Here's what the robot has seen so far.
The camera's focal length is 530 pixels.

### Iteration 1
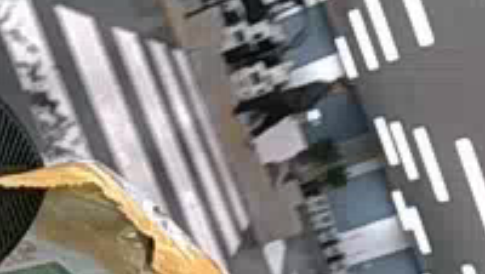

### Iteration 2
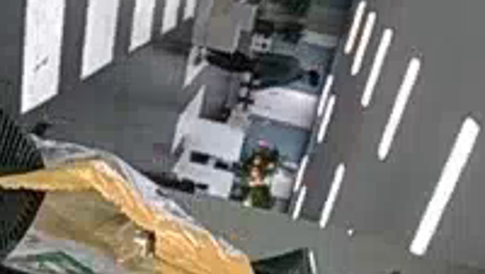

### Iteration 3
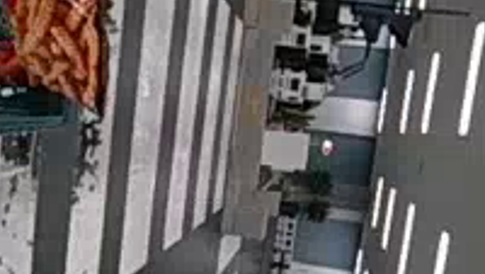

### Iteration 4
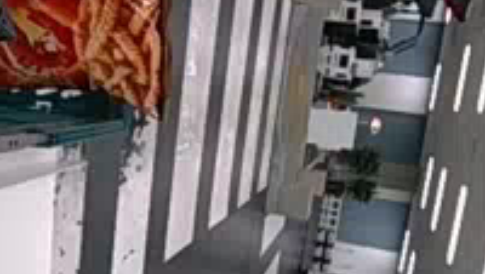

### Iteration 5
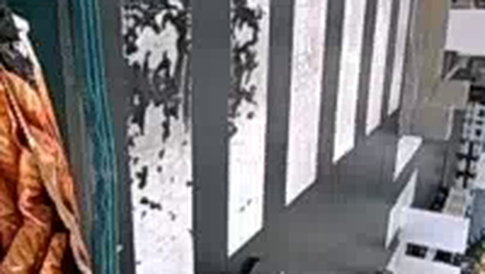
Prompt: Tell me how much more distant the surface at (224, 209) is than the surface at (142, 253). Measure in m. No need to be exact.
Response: by 0.6 m

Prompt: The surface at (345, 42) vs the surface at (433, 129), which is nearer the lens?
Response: The surface at (345, 42) is nearer.

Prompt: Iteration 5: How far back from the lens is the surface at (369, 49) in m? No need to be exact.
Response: It's roughly 4.6 m from the lens.

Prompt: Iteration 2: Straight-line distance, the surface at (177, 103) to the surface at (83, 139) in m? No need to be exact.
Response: 3.4 m

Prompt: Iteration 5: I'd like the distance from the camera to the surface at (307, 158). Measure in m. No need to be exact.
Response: It's roughly 3.5 m from the lens.

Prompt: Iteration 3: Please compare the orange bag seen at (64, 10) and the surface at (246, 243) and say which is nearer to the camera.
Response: the orange bag seen at (64, 10)

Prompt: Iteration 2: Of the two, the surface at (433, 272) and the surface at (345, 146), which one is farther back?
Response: The surface at (345, 146) sits farther back.

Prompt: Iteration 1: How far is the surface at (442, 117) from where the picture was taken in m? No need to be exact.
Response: Depth: 6.9 m.

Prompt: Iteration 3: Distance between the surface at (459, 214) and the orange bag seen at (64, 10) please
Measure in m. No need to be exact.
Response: It's about 6.1 m.

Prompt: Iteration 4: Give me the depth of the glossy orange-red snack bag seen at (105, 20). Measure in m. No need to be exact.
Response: Close to 0.4 m.

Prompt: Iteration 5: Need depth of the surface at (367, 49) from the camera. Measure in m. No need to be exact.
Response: 4.4 m, roughly.

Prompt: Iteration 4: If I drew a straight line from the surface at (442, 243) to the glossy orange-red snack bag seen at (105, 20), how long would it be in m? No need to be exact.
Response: Just about 9.9 m.

